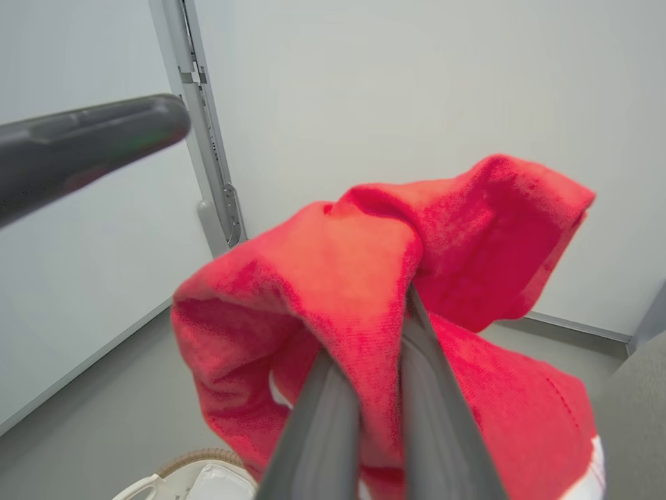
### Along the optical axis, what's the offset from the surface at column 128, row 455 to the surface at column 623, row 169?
-4.2 inches

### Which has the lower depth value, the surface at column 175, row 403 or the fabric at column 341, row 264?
the fabric at column 341, row 264

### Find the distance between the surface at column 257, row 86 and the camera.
28.2 inches

